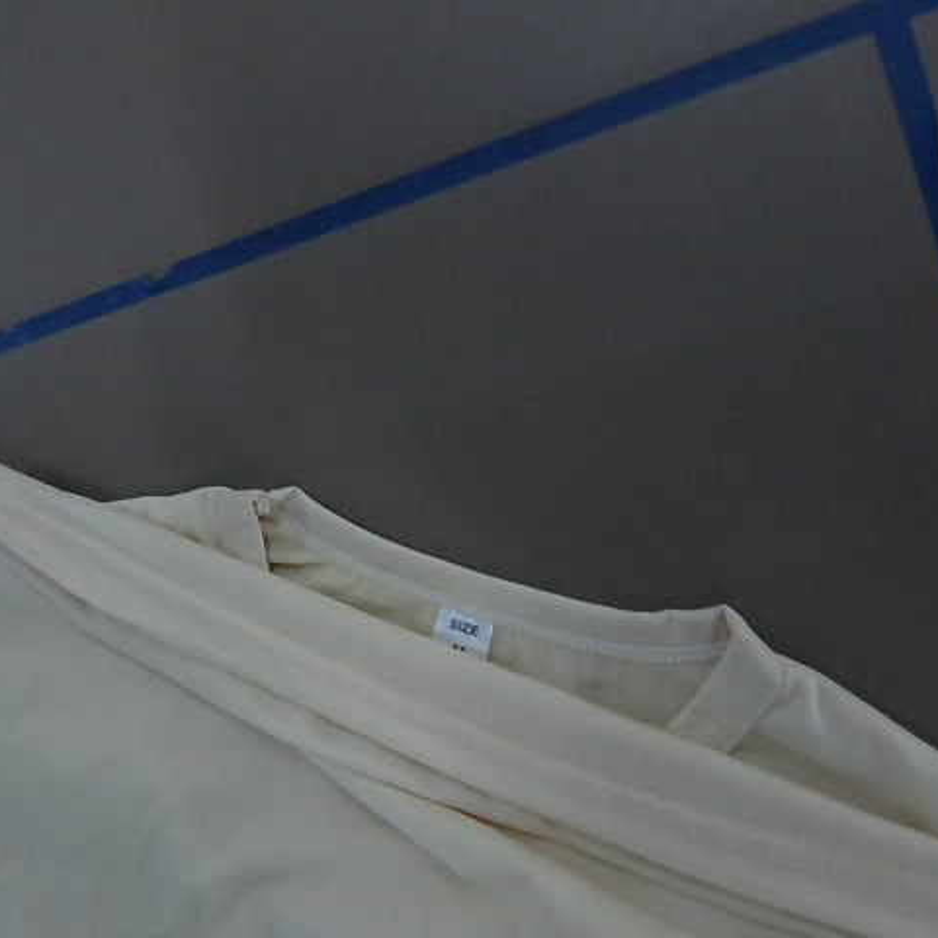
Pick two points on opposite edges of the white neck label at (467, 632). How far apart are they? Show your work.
True size ≈ 2.0 cm
Edges: (434, 622), (490, 640)
Size in pixels = √((490 - 434)² + (640 - 622)²) = 59 px
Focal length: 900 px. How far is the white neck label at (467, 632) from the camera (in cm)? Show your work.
Distance from the camera = focal length · true size / size in pixels = 900 · 2.0 / 59 = 30.5 cm
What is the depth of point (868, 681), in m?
0.271
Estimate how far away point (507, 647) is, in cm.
30.6
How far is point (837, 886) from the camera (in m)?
0.262
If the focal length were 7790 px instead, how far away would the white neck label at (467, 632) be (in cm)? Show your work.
Distance from the camera = focal length · true size / size in pixels = 7790 · 2.0 / 59 = 264.1 cm
